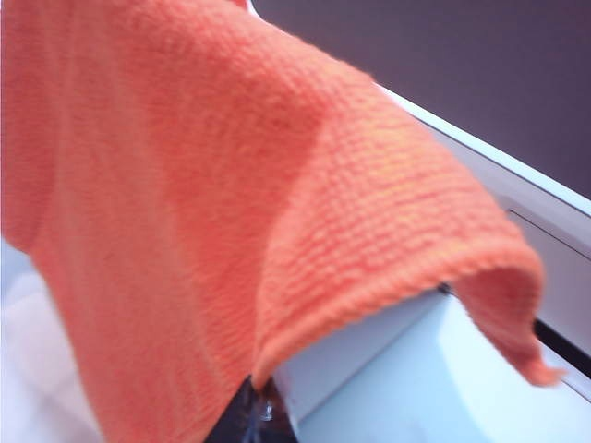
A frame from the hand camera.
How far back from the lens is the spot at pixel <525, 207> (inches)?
approx. 14.2 in
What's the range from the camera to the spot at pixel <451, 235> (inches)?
approx. 2.7 in
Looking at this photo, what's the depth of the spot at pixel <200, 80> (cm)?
approx. 10.5 cm
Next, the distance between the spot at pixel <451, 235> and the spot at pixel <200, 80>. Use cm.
approx. 7.2 cm
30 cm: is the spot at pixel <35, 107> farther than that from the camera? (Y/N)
N
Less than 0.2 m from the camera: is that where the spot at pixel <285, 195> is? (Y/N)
Y
